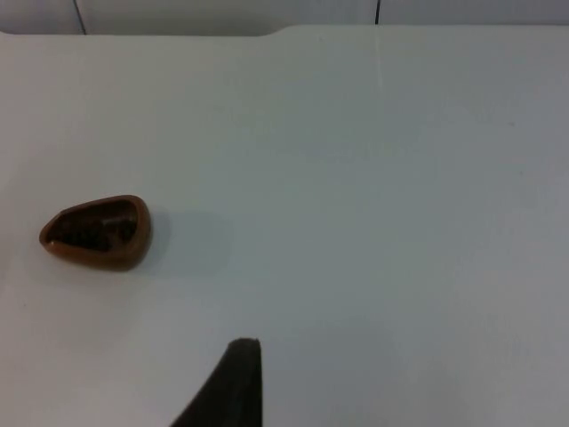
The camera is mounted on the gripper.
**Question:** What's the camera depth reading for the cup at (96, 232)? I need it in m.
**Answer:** 0.484 m or so.

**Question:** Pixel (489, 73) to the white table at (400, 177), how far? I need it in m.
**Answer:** I get 0.215 m.

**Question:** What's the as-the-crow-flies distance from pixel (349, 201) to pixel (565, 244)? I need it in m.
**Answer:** About 0.193 m.

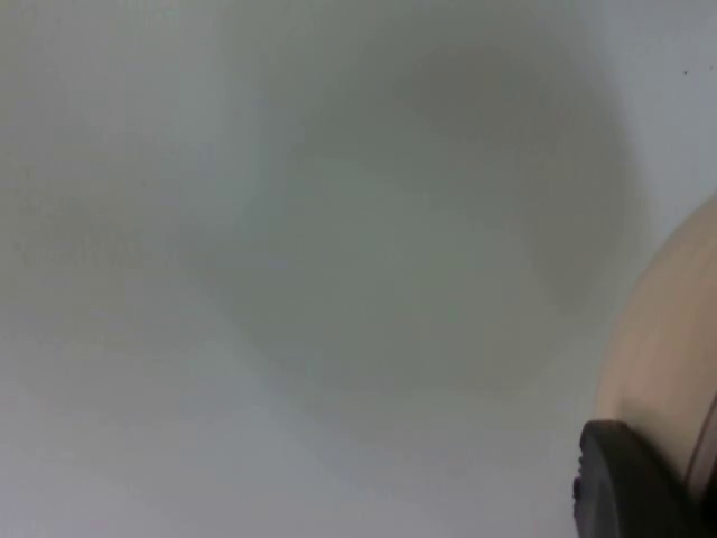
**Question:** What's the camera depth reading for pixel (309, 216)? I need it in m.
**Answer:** 0.209 m or so.

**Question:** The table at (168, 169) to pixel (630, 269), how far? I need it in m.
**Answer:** I get 0.158 m.

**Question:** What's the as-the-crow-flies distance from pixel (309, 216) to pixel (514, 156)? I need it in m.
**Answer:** About 0.069 m.

